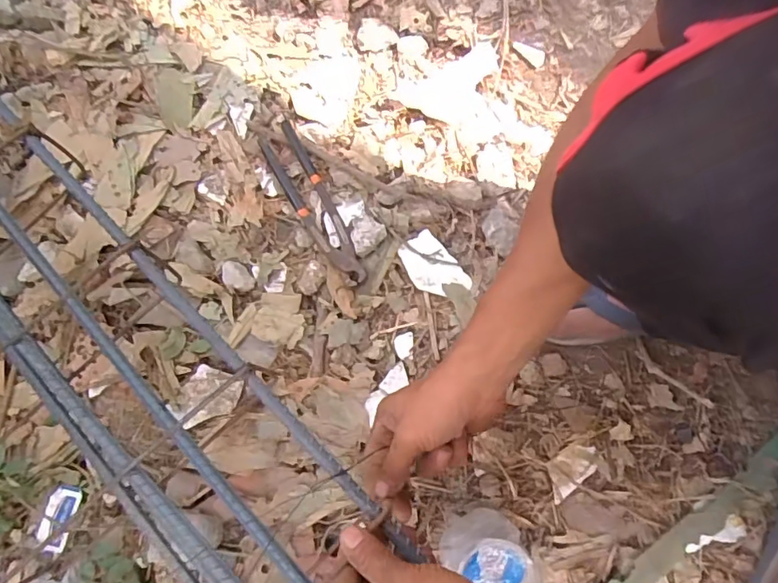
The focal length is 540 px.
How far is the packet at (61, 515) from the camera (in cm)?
54.3
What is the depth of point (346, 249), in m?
0.601
